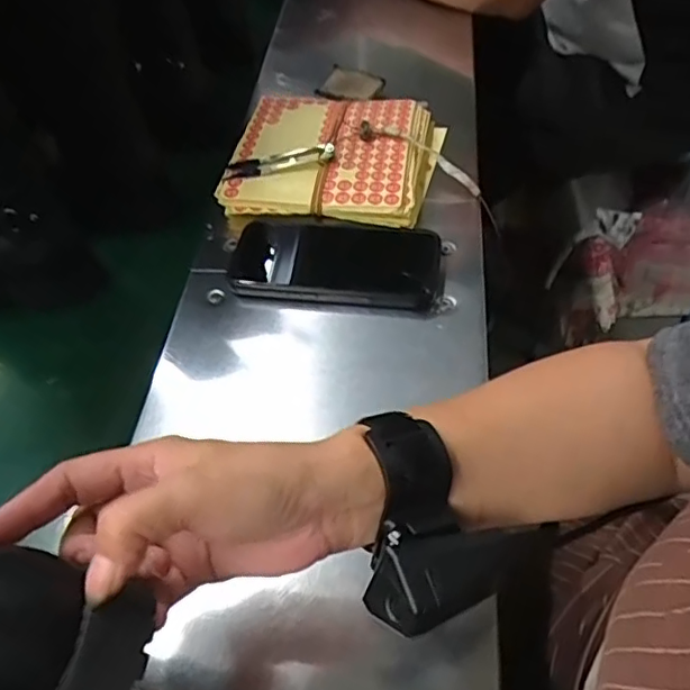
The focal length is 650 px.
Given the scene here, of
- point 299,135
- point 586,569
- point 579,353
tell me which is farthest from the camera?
point 299,135

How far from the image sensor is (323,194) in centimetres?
55.9

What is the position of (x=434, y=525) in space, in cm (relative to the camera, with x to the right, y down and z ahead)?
(4.1, 8.2, 29.3)

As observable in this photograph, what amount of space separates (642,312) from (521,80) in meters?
0.578

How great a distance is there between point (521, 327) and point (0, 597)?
121.7 cm

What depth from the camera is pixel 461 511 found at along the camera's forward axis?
1.030 ft

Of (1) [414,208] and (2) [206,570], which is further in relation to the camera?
(1) [414,208]

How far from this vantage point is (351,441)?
296mm

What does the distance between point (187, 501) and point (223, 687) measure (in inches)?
9.17

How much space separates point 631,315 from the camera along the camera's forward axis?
131.7 cm

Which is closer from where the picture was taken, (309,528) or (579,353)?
(309,528)

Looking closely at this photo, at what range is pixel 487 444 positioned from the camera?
1.040 feet

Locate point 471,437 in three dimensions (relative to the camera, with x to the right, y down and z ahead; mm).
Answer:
(62, 45, 315)

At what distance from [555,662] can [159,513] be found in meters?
0.295

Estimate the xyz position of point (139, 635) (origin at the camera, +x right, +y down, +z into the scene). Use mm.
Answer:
(-79, 112, 250)

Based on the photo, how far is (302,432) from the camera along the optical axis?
46.9cm

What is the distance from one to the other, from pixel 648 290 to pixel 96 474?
122.8cm

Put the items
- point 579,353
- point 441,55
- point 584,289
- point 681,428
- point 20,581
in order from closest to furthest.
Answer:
point 20,581 < point 681,428 < point 579,353 < point 441,55 < point 584,289

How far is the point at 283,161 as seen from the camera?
22.53 inches

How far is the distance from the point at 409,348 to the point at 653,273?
0.946m

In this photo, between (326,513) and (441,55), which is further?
(441,55)

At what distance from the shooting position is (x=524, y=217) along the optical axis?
1.332 meters

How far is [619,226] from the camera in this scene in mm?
1127
